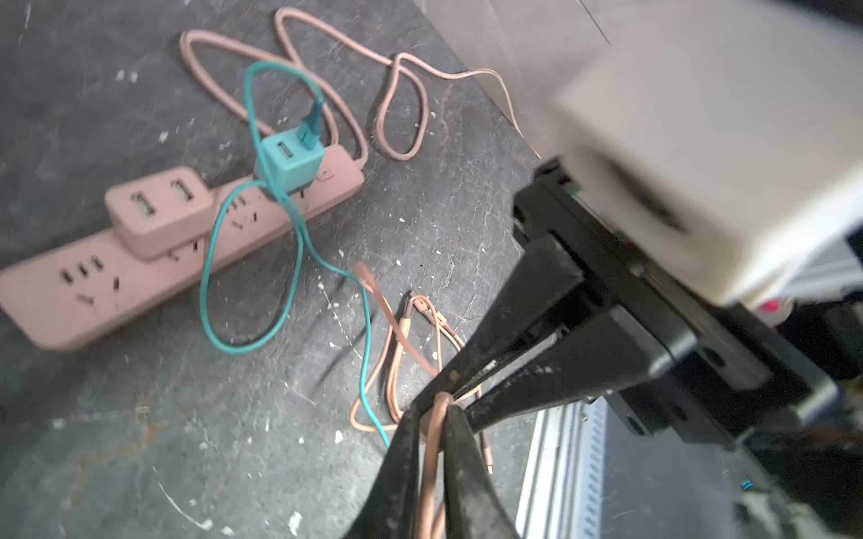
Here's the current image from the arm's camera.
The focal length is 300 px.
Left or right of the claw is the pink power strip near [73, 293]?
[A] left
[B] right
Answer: A
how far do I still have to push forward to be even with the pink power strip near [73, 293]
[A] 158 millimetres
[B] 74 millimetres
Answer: B
